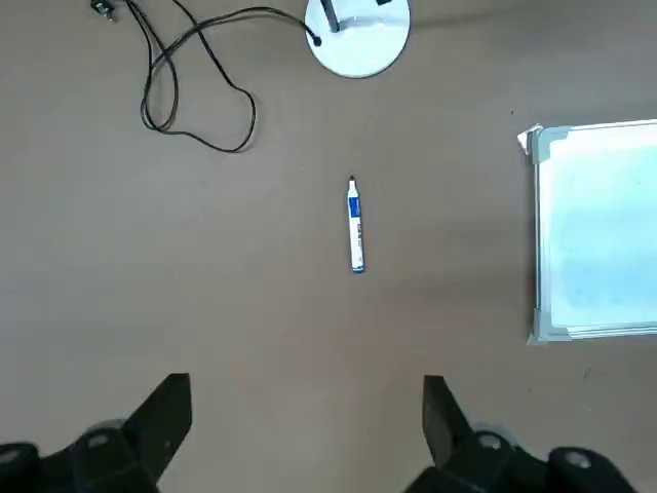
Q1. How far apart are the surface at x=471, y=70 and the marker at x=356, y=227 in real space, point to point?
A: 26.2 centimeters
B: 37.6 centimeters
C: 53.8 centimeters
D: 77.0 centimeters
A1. A

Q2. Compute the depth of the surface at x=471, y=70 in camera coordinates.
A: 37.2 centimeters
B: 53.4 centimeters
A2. B

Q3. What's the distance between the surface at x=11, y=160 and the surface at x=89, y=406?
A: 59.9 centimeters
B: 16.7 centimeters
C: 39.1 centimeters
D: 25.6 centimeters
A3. C

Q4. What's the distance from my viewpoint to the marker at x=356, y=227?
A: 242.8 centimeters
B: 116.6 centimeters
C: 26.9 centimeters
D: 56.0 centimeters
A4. D

